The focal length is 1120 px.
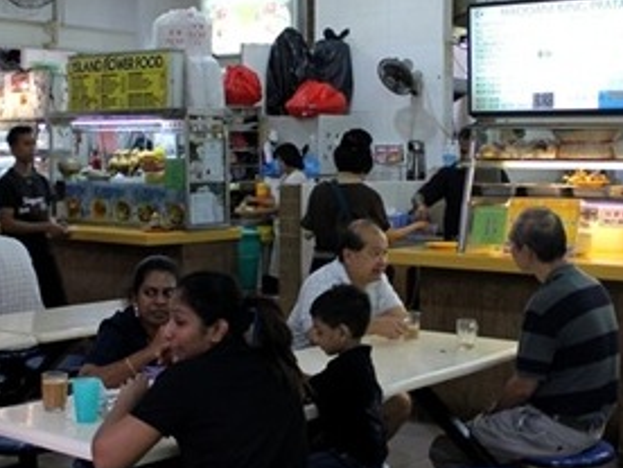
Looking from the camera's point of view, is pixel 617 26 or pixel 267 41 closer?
pixel 617 26

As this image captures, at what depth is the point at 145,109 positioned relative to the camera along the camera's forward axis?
792cm

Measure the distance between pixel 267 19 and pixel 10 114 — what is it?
2.59 meters

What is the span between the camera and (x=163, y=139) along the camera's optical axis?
800 centimetres

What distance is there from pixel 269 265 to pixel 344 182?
9.03 feet

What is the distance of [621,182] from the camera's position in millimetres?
6003

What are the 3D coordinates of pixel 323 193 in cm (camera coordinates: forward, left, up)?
(658, -8, 24)

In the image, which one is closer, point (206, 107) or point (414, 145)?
point (206, 107)

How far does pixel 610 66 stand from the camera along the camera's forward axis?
583 centimetres

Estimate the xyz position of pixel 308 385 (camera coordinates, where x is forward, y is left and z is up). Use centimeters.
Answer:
(365, 1, -49)

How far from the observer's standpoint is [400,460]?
5744 millimetres

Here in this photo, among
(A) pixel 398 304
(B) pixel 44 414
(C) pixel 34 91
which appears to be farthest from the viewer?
(C) pixel 34 91

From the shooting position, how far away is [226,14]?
11.2m

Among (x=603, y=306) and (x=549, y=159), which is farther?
(x=549, y=159)

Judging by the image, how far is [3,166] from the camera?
10348 mm

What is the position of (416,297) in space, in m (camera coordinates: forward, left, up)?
(7.44, -0.70, -0.42)

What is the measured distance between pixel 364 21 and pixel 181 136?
10.3ft

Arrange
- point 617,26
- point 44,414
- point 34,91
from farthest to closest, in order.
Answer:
point 34,91, point 617,26, point 44,414

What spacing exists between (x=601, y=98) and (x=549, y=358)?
223cm

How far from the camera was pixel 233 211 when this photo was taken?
9451 millimetres

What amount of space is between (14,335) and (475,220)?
260cm

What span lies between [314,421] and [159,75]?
4.57m

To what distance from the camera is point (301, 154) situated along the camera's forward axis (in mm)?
9951
